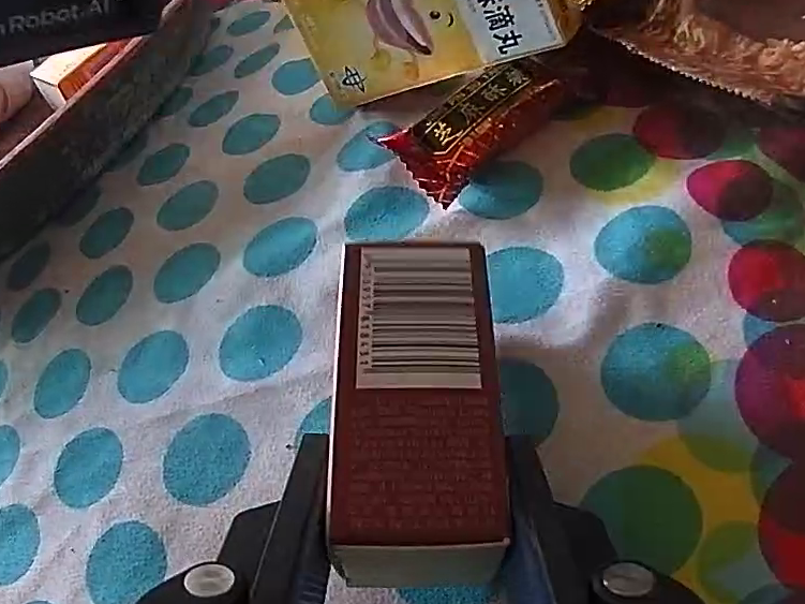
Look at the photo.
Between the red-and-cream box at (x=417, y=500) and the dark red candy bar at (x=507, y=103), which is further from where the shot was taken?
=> The dark red candy bar
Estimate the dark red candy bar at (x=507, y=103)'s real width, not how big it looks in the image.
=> 2.2cm
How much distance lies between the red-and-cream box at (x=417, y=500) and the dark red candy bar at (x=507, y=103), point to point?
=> 12.3cm
